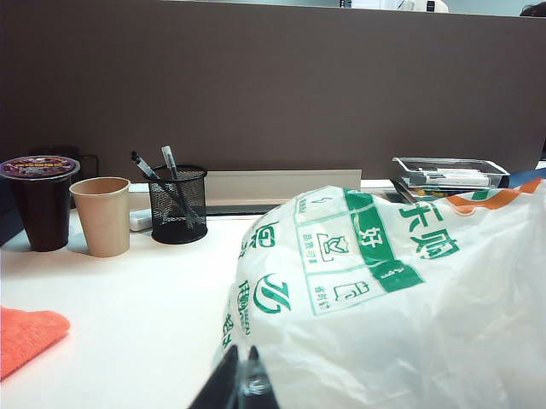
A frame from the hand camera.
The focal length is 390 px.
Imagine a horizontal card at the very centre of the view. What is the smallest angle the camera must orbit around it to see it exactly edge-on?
approximately 21 degrees
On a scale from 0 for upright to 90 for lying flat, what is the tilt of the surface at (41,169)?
approximately 83 degrees
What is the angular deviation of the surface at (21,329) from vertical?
approximately 83 degrees
